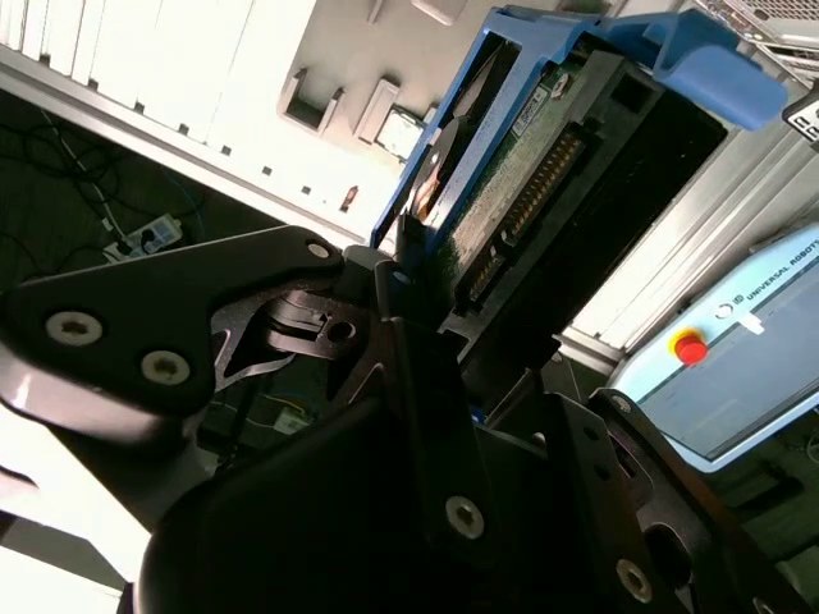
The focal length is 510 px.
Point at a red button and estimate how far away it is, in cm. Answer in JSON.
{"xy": [692, 351], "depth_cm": 52.6}
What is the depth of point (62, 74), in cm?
42.7
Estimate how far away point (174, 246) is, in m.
1.414
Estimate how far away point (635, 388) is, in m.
0.575
